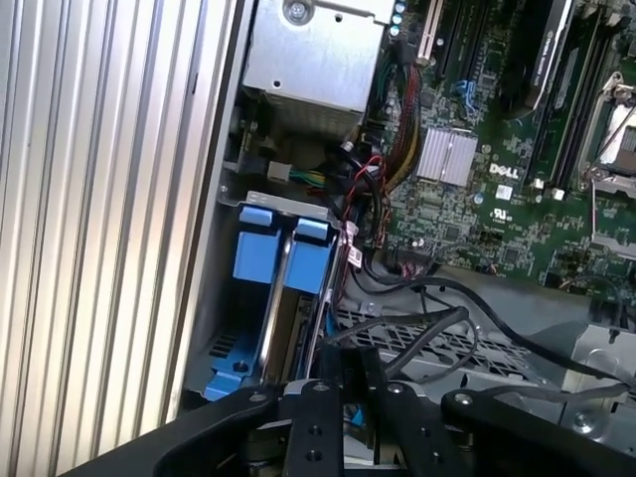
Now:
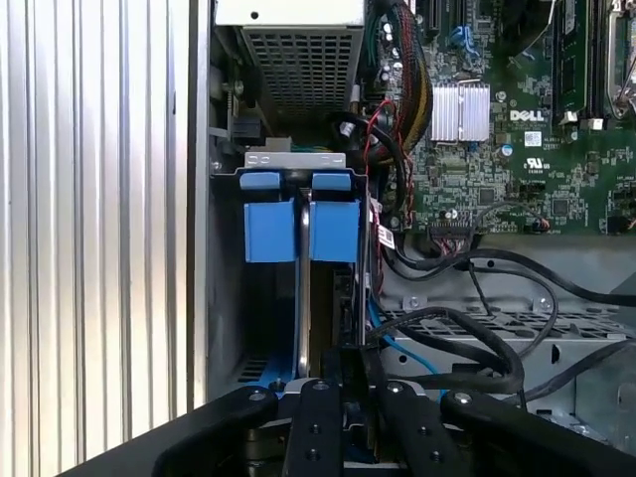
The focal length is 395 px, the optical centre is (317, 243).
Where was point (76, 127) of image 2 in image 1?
[99, 89]
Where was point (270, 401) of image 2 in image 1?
on the gripper
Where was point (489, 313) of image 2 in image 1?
[429, 330]
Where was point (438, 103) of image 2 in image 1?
[430, 144]
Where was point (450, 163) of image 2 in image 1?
[428, 198]
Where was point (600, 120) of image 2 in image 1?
[562, 192]
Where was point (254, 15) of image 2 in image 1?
[277, 83]
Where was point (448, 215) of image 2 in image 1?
[415, 243]
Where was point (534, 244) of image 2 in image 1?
[481, 281]
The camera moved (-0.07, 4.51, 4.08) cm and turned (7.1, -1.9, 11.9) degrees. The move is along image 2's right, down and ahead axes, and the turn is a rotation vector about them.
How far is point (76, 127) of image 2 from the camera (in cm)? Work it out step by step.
In image 1: (99, 89)
Lens distortion: small
Without the rotation = (99, 89) rotated by (-7.1, 1.9, -11.9) degrees = (102, 189)
Shift in y = 189 - 127 = 62 px
Pixels from centre = 189 - 243 = -54 px
Depth = (focal length × move down - pixels from centre × move ahead) / shift = (395 × 4.51 - (-54) × 4.08) / 62 = (1781.45 - (-220.32)) / 62 = 2001.77 / 62 = 32.3 cm
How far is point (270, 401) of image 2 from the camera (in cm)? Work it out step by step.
In image 1: it moves with the camera, so can't triangulate
Depth by eye ≈ 9.9 cm
